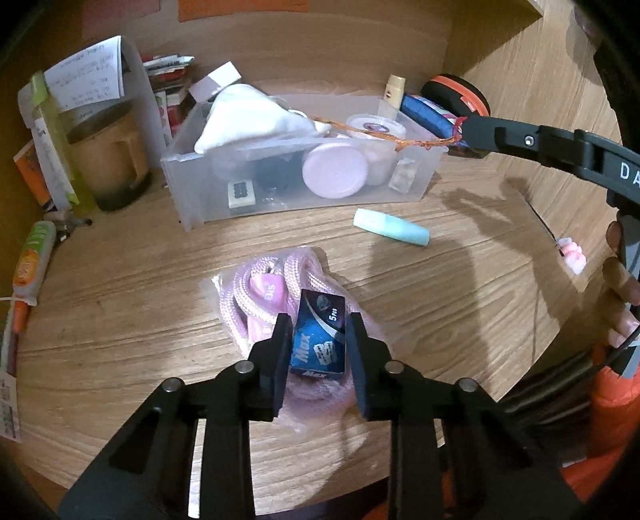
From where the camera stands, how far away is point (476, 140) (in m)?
0.098

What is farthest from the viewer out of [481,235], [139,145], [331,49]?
[331,49]

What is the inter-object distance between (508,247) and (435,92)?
0.333 m

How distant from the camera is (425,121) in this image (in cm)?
35.7

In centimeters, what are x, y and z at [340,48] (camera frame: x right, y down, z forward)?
(3.5, -37.3, 31.4)

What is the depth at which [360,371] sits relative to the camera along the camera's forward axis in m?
0.082

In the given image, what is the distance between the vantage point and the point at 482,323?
0.551ft

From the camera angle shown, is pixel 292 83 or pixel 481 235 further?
pixel 292 83

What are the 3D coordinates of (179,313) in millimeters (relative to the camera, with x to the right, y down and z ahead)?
(-103, 39, 156)

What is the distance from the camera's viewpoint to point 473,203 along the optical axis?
27.7 cm

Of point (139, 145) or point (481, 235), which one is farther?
point (481, 235)

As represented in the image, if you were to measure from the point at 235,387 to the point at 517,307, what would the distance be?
0.799 feet

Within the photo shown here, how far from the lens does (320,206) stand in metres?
0.234

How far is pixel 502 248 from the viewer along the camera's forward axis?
0.747 ft

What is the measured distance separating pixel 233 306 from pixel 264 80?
382 millimetres

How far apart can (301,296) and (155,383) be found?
0.118 m

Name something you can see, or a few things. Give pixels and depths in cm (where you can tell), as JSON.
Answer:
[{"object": "orange sleeve", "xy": [616, 404]}, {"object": "desk", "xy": [120, 304], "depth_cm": 15.1}]

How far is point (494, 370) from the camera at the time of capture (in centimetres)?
14.2
